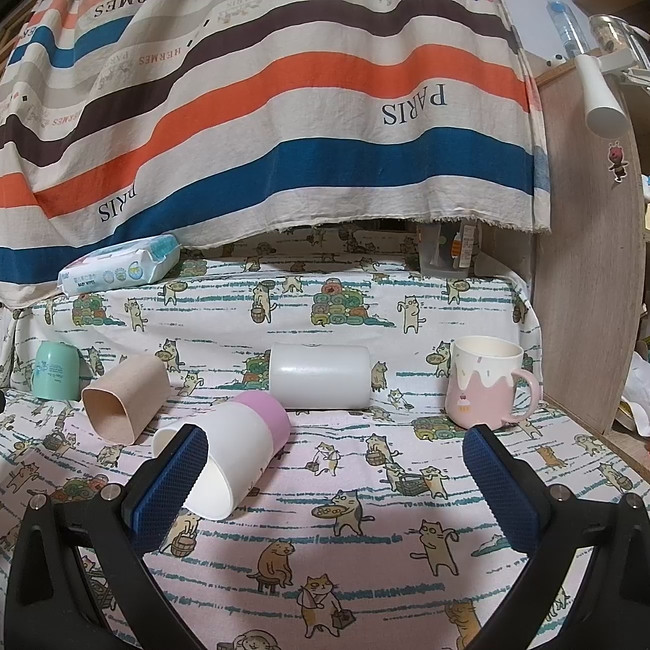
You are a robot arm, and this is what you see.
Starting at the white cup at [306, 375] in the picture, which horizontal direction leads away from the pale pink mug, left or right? left
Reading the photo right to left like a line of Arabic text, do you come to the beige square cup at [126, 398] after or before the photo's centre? after
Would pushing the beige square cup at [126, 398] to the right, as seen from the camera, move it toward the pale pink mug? yes
